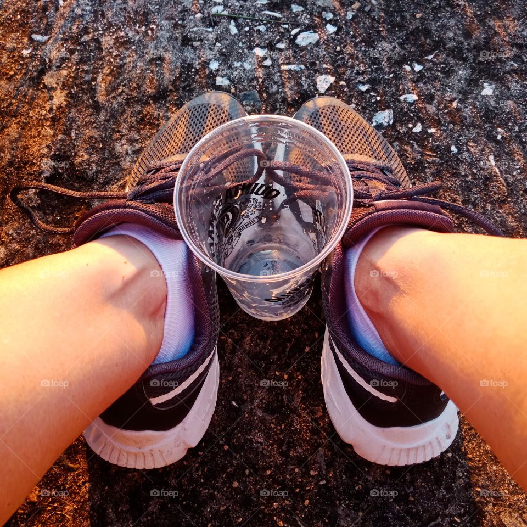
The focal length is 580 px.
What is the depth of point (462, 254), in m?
0.310
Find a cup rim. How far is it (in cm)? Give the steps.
Location: (280, 275)
Edge pixels: (185, 240), (346, 164)
Span in pixels = √((346 - 185)² + (240 - 164)²) = 178 px
Real span ≈ 9.2 cm
Depth = focal length × real span / span in pixels = 580 × 9.2 / 178 = 30.0 cm
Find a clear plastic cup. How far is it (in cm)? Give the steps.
Location: (264, 209)
Edge pixels: (258, 115), (271, 319)
Span in pixels = √((271 - 258)² + (319 - 115)²) = 204 px
Real span ≈ 12.4 cm
Depth = focal length × real span / span in pixels = 580 × 12.4 / 204 = 35.3 cm
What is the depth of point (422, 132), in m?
0.462
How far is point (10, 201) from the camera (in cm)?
45.5
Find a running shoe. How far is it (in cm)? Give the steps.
Location: (192, 374)
Edge pixels: (156, 467), (184, 105)
Span in pixels = √((184 - 156)² + (467 - 105)²) = 363 px
Real span ≈ 24.0 cm
Depth = focal length × real span / span in pixels = 580 × 24.0 / 363 = 38.3 cm
